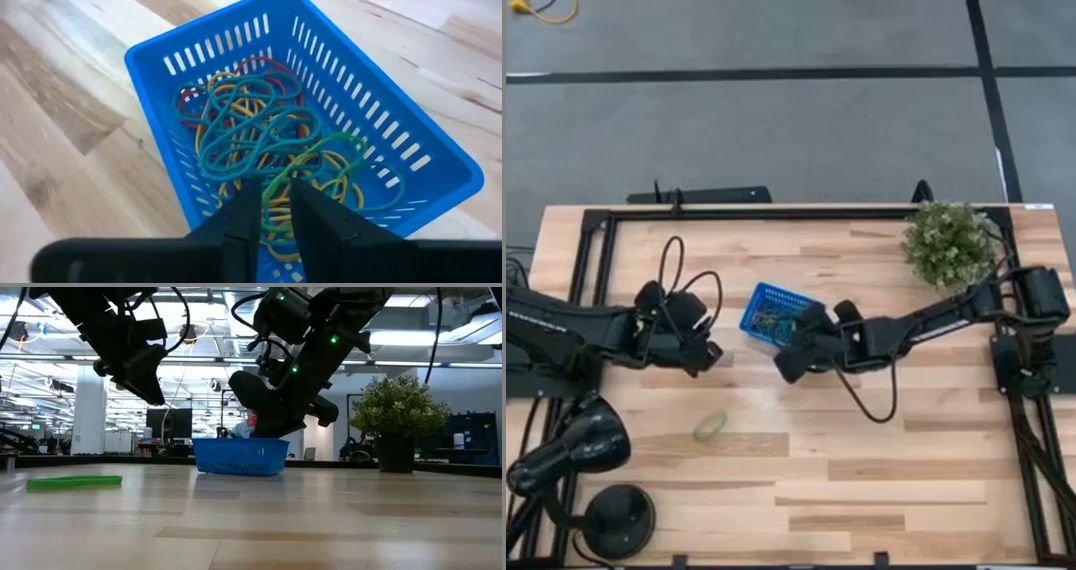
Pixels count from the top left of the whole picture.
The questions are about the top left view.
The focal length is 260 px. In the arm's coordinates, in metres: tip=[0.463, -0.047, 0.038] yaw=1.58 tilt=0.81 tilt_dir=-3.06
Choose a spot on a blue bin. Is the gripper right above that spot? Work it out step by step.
Blue bin: pixel (161, 56)
Going straight down, the gripper lands at: (276, 206)
Gap right in the image ≈ -0.066 m
Gap up in the image ≈ 0.084 m
Image right, in the arm's axes = (cos(yaw), sin(yaw)) = (cos(1.58), sin(1.58)) = (-0.009, 1.000)
Image up, in the arm's axes = (-sin(yaw), cos(yaw)) = (-1.000, -0.009)
Move = gap right × image right + gap up × image up = -0.066 × (-0.009, 1.000) + 0.084 × (-1.000, -0.009) = (-0.083, -0.067) m
Goal = tip + move = (0.463, -0.047) + (-0.083, -0.067) = (0.380, -0.114) m
Length of the move = √((-0.083)² + (-0.067)²) = 0.107 m
Lined up (within 0.02 m)? 0.107 ≥ 0.02, so no
